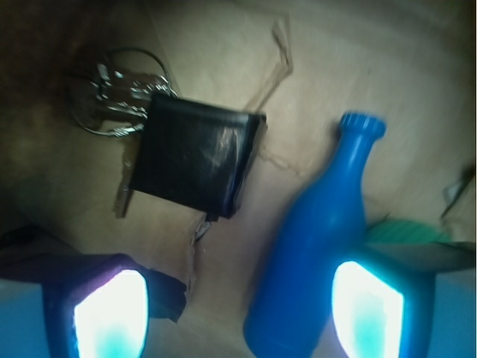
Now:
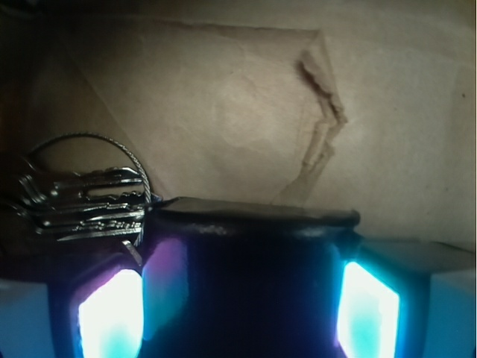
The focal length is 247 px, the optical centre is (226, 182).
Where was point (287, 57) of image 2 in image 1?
[267, 25]
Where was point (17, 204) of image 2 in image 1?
[92, 77]
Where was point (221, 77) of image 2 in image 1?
[228, 29]
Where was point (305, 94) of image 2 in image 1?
[273, 49]
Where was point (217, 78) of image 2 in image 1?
[225, 29]
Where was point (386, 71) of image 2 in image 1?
[322, 46]
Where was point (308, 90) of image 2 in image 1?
[275, 47]
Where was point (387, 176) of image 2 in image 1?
[308, 106]
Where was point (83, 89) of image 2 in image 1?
[145, 18]
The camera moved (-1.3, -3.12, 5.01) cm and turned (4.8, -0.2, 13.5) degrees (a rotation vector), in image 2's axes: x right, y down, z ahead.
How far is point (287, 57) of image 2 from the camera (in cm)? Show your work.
Match in image 1: (267, 25)
Lens distortion: too large to triangulate
Estimated depth ~ 6.4 cm
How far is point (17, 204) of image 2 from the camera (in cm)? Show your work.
Match in image 1: (92, 77)
Lens distortion: too large to triangulate
Estimated depth ~ 6.9 cm
